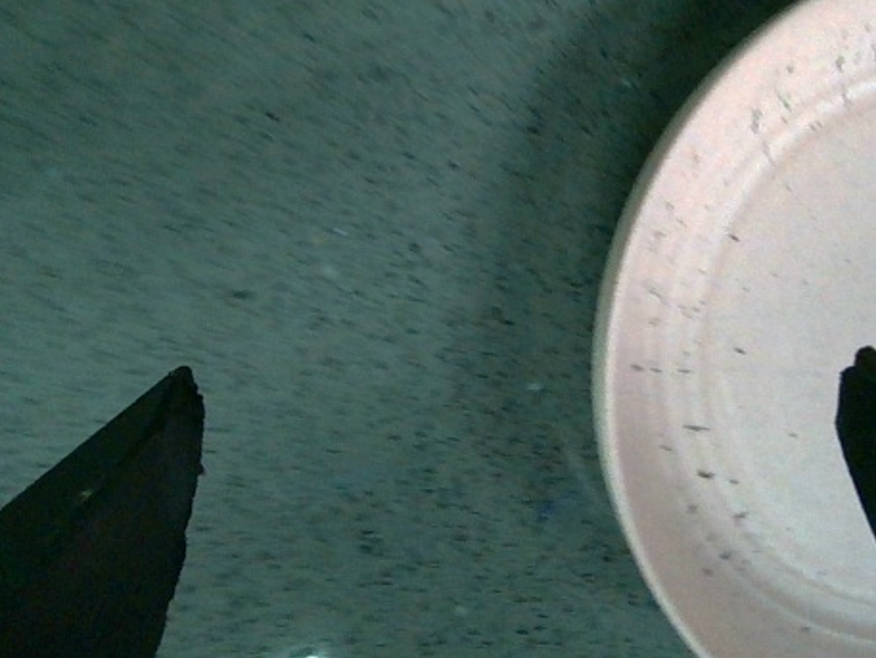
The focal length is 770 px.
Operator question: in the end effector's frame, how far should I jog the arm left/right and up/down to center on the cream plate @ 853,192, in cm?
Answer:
11.0 centimetres to the right; 3.4 centimetres down
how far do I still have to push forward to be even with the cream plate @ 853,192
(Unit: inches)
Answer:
4.7 inches
